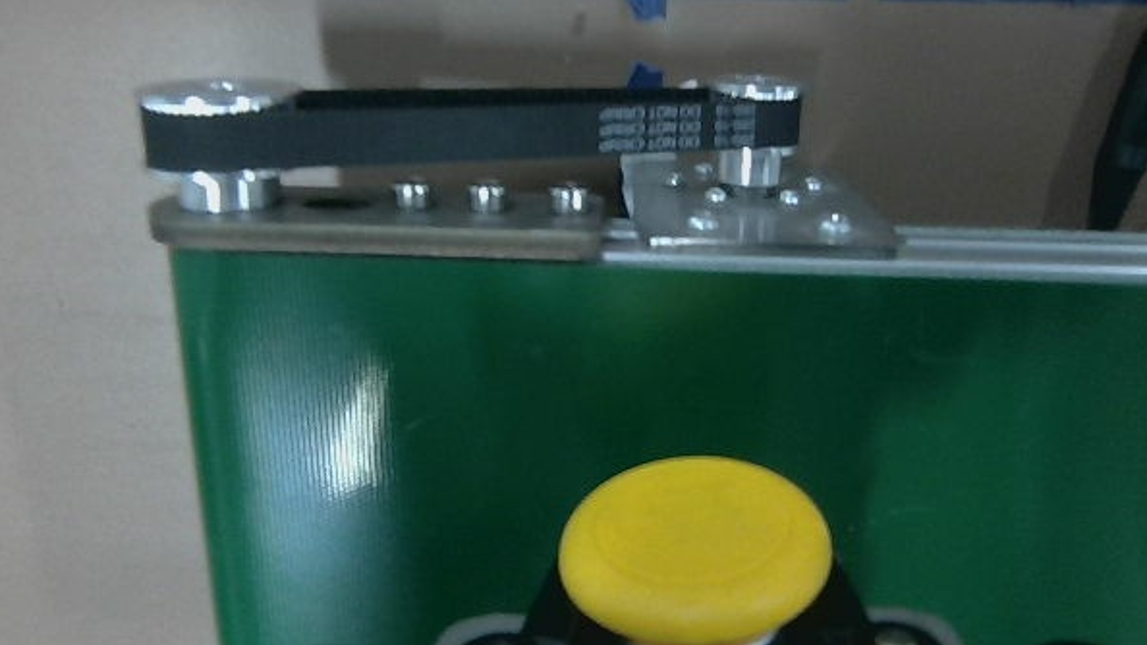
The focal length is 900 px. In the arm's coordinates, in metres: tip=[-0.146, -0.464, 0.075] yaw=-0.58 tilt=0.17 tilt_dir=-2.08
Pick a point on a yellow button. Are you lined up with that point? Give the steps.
Yellow button: at (692, 545)
Where the gripper would land: (660, 369)
Offset right in the image ≈ -0.002 m
Offset up in the image ≈ 0.026 m (measured parallel to the ground, though from here the point appears below the landing spot)
Image right, in the arm's axes = (cos(yaw), sin(yaw)) = (cos(-0.58), sin(-0.58)) = (0.836, -0.548)
Image up, in the arm's axes = (-sin(yaw), cos(yaw)) = (0.548, 0.836)
Move = offset right × image right + offset up × image up = -0.002 × (0.836, -0.548) + 0.026 × (0.548, 0.836) = (0.013, 0.023) m
Target = tip + move = (-0.146, -0.464) + (0.013, 0.023) = (-0.133, -0.441) m
Length of the move = √(0.013² + 0.023²) = 0.026 m
Lined up (within 0.02 m)? 0.026 ≥ 0.02, so no
